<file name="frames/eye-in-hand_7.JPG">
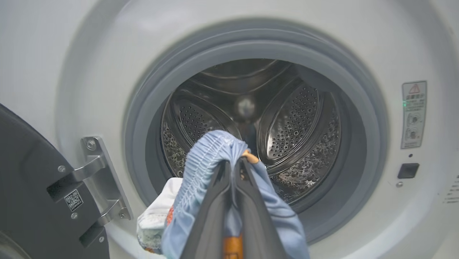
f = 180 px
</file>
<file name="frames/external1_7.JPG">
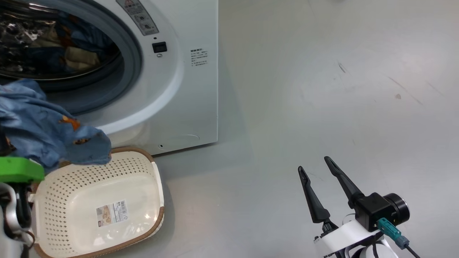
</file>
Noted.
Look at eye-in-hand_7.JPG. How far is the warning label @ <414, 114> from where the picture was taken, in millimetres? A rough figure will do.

184 mm

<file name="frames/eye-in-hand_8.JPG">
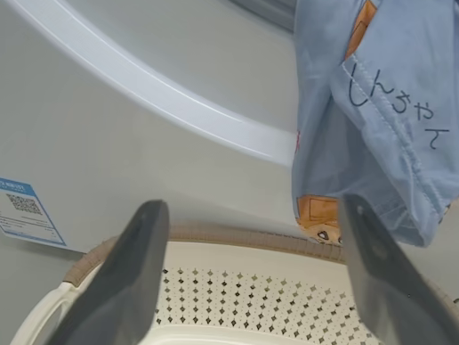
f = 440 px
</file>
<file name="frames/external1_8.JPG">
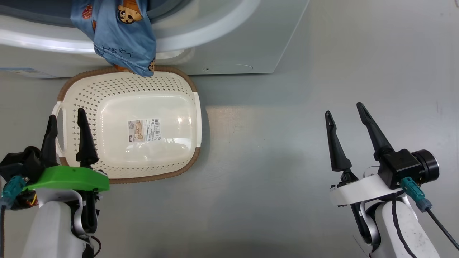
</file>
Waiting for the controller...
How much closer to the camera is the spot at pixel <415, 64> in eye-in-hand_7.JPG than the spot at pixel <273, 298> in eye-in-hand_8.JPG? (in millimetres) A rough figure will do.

221 mm

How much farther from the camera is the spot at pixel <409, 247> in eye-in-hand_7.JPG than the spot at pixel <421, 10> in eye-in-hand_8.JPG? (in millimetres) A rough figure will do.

54 mm

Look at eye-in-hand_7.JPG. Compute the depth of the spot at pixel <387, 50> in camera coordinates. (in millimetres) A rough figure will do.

162 mm

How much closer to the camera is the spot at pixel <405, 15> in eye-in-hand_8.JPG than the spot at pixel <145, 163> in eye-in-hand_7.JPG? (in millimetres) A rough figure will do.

30 mm

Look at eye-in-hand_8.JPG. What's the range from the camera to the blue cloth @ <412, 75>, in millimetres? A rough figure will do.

204 mm

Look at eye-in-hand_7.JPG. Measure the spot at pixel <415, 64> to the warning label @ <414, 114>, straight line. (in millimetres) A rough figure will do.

56 mm

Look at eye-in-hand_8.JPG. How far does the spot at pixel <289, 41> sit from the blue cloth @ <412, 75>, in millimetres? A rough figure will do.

63 mm

